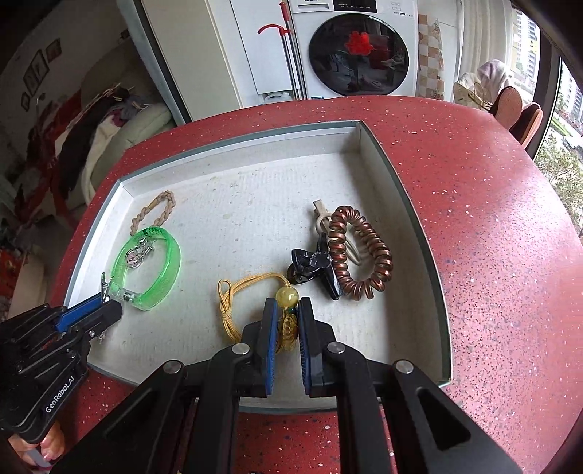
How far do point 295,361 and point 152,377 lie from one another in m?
0.081

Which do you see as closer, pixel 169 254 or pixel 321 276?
pixel 321 276

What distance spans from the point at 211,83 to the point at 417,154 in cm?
89.1

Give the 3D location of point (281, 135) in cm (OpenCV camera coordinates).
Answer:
(-0.4, -10.6, 18.9)

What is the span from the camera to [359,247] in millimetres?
140

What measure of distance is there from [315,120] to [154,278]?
257 millimetres

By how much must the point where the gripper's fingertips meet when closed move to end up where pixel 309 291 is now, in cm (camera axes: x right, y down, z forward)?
(1.4, -1.1, 0.6)

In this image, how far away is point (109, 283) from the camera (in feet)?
0.489

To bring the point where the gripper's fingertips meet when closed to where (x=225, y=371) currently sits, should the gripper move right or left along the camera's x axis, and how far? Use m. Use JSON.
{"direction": "left", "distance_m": 0.020}

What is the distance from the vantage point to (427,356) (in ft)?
0.287

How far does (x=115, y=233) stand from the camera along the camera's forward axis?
0.686ft

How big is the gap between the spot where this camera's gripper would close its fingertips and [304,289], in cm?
1.7

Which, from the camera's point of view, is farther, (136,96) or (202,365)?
(136,96)

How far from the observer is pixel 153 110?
2.441ft

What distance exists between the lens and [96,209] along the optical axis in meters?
0.270

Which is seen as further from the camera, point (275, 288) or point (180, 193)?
point (180, 193)

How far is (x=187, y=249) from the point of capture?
171 millimetres

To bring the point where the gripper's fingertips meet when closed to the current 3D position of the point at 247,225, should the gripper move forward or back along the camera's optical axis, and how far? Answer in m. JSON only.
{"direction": "forward", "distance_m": 0.042}

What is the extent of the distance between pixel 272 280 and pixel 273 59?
1185 mm

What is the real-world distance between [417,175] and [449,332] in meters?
0.153

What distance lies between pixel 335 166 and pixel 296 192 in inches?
1.88

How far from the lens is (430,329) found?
3.56 inches

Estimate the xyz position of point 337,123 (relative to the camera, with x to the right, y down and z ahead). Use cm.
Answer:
(4.8, -11.4, 17.6)

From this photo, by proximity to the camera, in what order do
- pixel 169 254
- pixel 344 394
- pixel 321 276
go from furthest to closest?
pixel 169 254 → pixel 321 276 → pixel 344 394

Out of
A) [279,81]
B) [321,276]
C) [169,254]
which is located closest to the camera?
[321,276]

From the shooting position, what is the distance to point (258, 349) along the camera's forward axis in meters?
0.076

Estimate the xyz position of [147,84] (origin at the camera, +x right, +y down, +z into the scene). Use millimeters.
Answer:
(-744, -888, 785)
